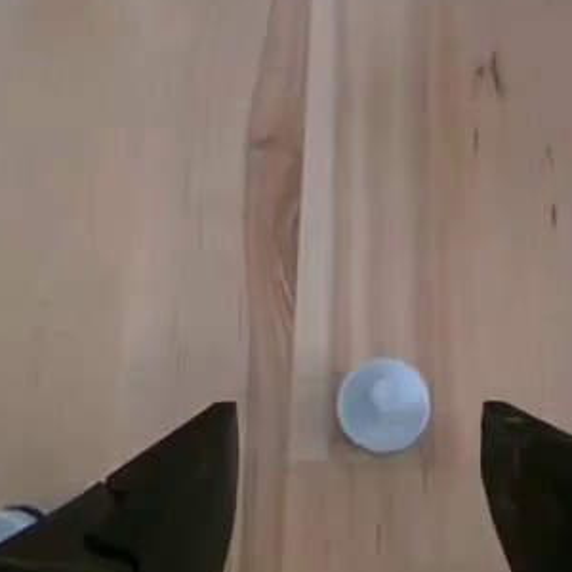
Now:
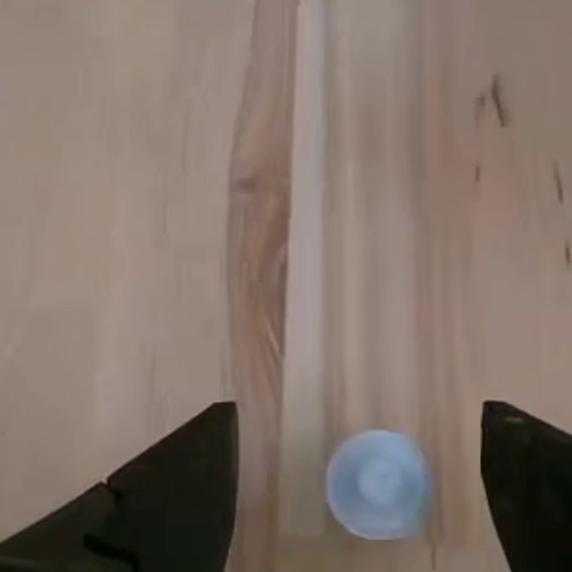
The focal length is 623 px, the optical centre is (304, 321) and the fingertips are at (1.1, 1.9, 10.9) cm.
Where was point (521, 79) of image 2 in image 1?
[518, 54]
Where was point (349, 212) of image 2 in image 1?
[357, 171]
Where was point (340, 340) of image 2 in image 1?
[346, 286]
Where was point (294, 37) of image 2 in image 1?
[309, 8]
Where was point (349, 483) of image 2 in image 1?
[361, 398]
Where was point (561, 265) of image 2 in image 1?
[548, 225]
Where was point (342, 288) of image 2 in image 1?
[349, 240]
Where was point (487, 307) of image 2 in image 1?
[480, 262]
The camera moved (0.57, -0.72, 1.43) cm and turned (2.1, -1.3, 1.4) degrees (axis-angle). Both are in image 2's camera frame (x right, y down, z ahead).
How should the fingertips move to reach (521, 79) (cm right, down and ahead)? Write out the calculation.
In image 1: (518, 54)
Lens distortion: small
With the camera's turn undone = (518, 54) rotated by (-2.1, 1.3, -1.4) degrees = (524, 73)
Disparity in y = 73 - 79 = -6 px, too small to triangulate
Depth ≈ 15.2 cm
Right of the camera = (x - centre x) * depth / focal length = (521 - 304) * 15.2 / 623 = 5.3 cm
Down from the camera = (y - centre y) * depth / focal length = (79 - 321) * 15.2 / 623 = -5.9 cm
From the fingertips = (right, down, depth) - fingertips = (5.3, -5.9, 15.2) - (1.1, 1.9, 10.9) = (4.2, -7.8, 4.3) cm
Would closing now pinch that exact spot? no
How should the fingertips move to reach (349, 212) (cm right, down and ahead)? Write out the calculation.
In image 1: (357, 171)
Lens distortion: small
With the camera's turn undone = (357, 171) rotated by (-2.1, 1.3, -1.4) degrees = (367, 193)
Disparity in y = 193 - 212 = -19 px
Pixels from centre = 193 - 321 = -128 px
Depth = (focal length * move down - pixels from centre * move ahead) / disparity = (623 * (-0.72) - (-128) * 1.43) / (-19) = (-448.56 - (-183.04)) / (-19) = -265.52 / (-19) = 14.0 cm
Right of the camera = (x - centre x) * depth / focal length = (349 - 304) * 14.0 / 623 = 1.0 cm
Down from the camera = (y - centre y) * depth / focal length = (212 - 321) * 14.0 / 623 = -2.4 cm
From the fingertips = (right, down, depth) - fingertips = (1.0, -2.4, 14.0) - (1.1, 1.9, 10.9) = (-0.1, -4.3, 3.1) cm
Would closing now pinch that exact spot? no
